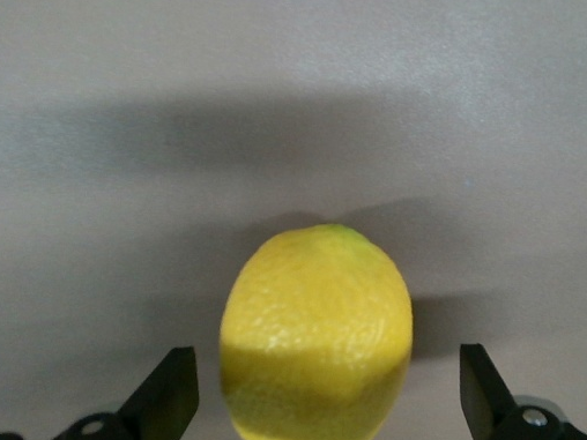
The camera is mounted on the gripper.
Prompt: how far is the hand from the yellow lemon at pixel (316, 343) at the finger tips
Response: About 0.041 m

